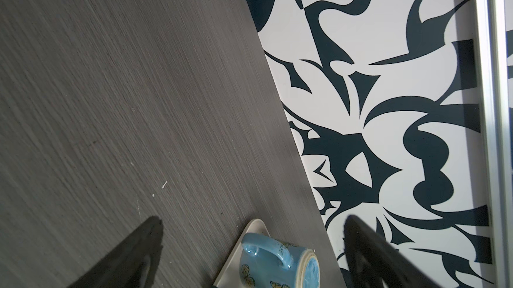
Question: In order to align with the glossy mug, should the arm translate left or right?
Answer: right

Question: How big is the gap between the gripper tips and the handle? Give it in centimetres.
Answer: 26.6

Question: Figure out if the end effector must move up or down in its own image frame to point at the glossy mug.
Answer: down

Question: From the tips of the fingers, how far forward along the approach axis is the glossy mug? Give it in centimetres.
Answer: 11.4

